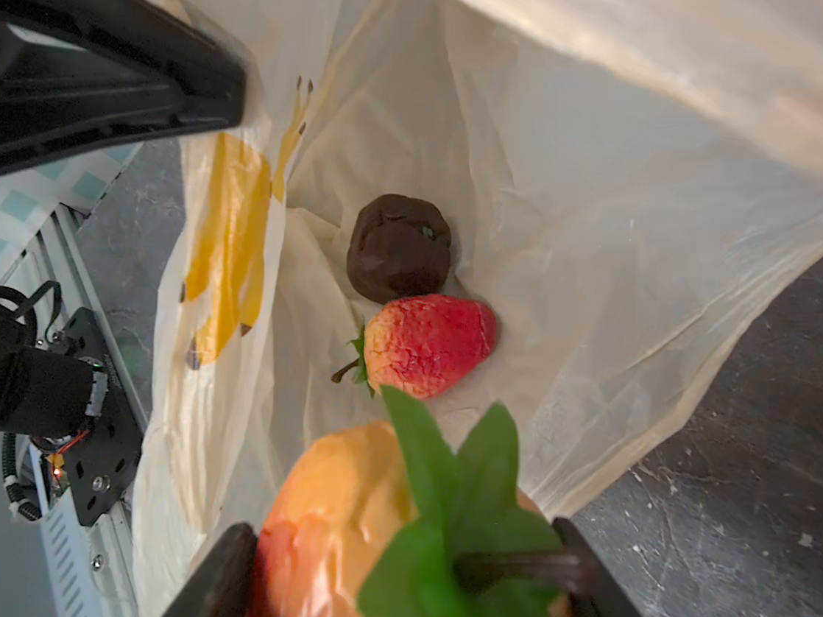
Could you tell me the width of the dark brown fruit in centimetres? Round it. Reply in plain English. The width across the dark brown fruit works out to 6 cm.
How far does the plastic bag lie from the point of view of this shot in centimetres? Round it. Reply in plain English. The plastic bag lies at roughly 6 cm from the camera.
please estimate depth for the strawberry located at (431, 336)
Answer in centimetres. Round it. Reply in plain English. From the lens, the strawberry located at (431, 336) is about 26 cm away.
